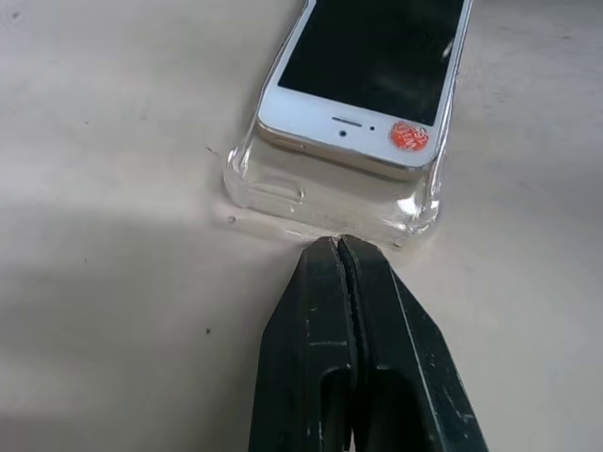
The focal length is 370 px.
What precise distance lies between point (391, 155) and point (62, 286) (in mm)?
94

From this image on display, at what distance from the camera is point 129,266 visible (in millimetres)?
96

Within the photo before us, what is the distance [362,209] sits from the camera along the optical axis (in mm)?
107

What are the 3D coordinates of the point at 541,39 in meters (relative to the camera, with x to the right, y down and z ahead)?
(0.097, -0.076, 0.148)

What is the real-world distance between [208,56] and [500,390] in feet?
0.44

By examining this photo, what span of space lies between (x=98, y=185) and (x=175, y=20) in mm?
76

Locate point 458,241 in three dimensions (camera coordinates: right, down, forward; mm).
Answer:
(44, 4, 105)

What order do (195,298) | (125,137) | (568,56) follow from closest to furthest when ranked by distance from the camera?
1. (195,298)
2. (125,137)
3. (568,56)

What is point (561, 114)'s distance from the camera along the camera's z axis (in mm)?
130

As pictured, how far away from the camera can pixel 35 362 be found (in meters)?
0.08

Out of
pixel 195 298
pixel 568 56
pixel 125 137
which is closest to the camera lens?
pixel 195 298

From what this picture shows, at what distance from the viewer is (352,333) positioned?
0.06 m

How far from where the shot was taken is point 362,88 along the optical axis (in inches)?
4.60

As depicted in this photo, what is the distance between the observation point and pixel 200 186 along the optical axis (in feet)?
0.35

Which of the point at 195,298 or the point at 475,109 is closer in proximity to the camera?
the point at 195,298

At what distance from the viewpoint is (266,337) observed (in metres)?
0.07

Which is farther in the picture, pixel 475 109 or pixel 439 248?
pixel 475 109

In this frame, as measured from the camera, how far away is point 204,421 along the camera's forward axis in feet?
0.26

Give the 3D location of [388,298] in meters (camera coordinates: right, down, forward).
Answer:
(0.016, 0.013, 0.069)

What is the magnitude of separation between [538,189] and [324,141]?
0.07 m

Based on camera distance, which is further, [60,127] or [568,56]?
[568,56]

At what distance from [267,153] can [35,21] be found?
0.352 feet
